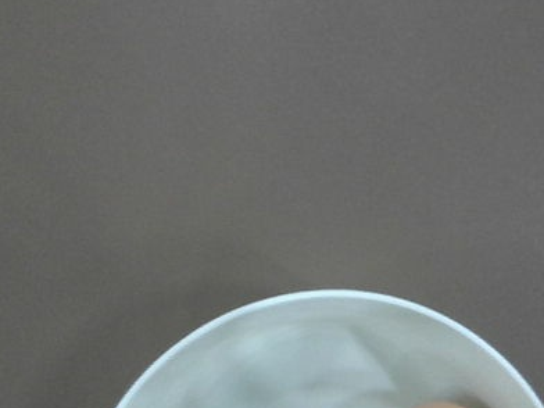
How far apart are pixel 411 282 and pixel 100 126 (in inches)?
4.22

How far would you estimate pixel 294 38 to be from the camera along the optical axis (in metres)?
0.205

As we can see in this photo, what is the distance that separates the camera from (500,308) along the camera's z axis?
0.649 feet

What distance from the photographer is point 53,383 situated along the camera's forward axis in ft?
0.647

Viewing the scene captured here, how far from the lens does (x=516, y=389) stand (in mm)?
151

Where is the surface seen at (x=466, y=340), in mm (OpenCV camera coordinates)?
(46, 33, 151)

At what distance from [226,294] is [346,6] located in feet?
0.323

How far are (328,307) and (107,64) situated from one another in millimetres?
103

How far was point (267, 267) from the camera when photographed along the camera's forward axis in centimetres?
19.9

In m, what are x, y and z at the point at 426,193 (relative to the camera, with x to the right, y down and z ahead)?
(0.049, -0.003, 0.201)

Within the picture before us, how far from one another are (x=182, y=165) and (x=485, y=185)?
0.095 meters

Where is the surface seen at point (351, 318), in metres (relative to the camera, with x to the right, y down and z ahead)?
(0.022, 0.032, 0.178)

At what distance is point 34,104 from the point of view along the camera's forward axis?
8.02 inches

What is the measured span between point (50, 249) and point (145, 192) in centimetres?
3.3

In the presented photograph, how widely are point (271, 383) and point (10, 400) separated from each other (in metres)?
0.077

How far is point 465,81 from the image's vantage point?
0.203 m

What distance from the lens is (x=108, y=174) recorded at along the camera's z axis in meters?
0.202

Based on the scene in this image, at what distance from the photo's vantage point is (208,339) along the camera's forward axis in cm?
15.8
